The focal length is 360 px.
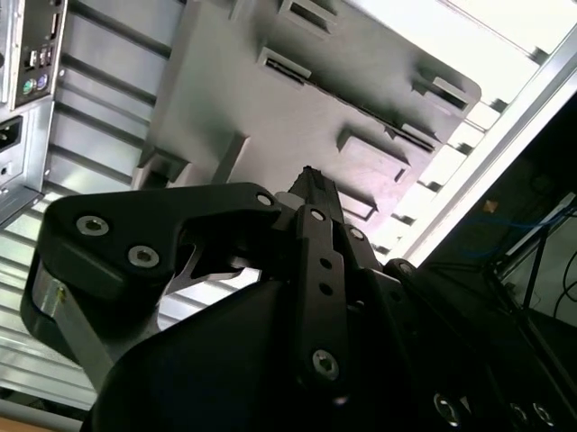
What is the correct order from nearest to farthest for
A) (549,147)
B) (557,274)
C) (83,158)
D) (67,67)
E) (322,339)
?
(322,339) → (67,67) → (83,158) → (549,147) → (557,274)

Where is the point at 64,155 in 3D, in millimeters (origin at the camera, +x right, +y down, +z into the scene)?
(-195, -51, 309)

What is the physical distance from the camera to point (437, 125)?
27.6 centimetres

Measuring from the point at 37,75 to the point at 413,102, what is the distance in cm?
26.8

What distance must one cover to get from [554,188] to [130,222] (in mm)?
1431

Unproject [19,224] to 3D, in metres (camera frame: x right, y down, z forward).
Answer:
(-0.266, 0.012, 0.351)

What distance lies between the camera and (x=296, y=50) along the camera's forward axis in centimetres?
25.2

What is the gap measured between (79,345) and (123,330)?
0.010m

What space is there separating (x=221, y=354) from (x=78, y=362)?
0.033m

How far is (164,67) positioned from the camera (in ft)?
0.875

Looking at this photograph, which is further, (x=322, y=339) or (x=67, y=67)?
(x=67, y=67)

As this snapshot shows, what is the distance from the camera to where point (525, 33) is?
0.807 ft

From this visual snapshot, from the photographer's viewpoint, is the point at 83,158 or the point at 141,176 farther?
the point at 83,158

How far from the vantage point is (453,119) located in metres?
0.273

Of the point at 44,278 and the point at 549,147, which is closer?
the point at 44,278

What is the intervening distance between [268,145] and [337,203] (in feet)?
0.498

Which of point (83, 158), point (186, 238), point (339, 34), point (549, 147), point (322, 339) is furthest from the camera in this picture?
point (549, 147)

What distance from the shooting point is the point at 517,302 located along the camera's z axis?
1.151 metres

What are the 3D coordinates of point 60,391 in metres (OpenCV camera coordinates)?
(-0.320, 0.252, 0.498)

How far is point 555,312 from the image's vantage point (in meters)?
1.384

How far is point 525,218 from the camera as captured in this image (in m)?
1.239

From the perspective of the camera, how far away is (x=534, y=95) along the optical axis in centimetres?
26.7

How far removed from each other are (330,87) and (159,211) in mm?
208
